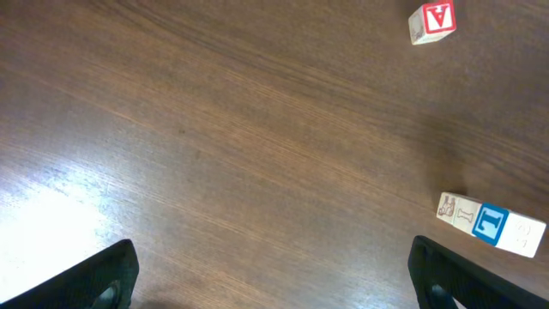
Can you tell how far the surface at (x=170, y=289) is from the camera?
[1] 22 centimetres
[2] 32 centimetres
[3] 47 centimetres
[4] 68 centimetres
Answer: [2]
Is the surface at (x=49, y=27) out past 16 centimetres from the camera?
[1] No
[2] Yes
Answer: [2]
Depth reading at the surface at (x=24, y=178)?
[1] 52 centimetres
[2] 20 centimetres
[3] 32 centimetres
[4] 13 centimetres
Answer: [3]
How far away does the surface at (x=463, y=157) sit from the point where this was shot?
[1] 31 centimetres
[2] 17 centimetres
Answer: [1]
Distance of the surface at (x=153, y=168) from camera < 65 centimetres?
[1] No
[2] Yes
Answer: [2]
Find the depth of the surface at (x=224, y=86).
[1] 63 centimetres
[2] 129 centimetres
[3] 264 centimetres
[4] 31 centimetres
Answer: [4]
